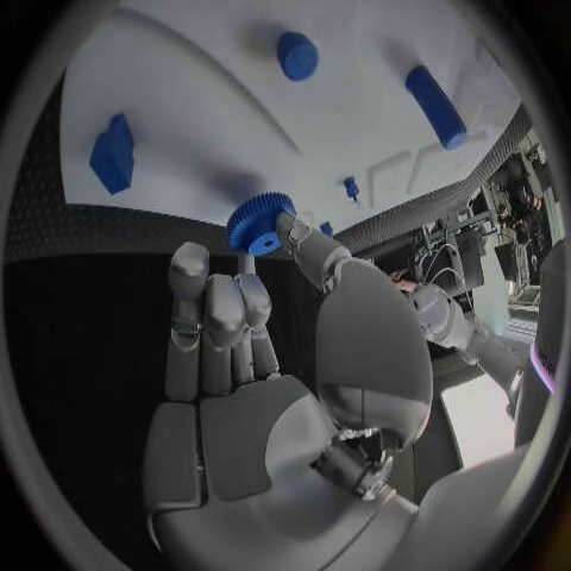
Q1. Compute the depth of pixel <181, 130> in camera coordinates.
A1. Estimated at 6.2 centimeters.

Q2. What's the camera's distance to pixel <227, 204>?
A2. 14.4 centimeters.

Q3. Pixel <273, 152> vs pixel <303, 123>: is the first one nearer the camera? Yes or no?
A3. no

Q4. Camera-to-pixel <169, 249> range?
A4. Estimated at 18.0 centimeters.

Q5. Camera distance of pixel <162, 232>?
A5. I'd estimate 14.4 centimeters.

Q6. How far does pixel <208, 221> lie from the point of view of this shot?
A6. The camera is 15.9 centimeters from pixel <208, 221>.

